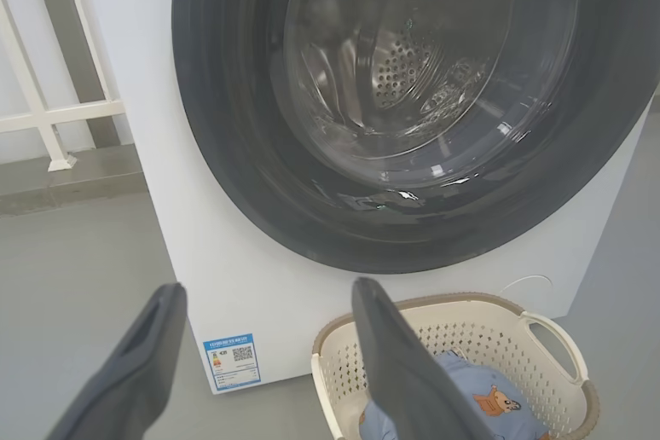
Prompt: Is the blue label sticker narrow enough for the fingers, given they open to 91 millimetres?
Response: Yes.

Prompt: Is the basket located at (472, 321) on the right-hand or left-hand side of the blue label sticker in this picture?
Response: Right.

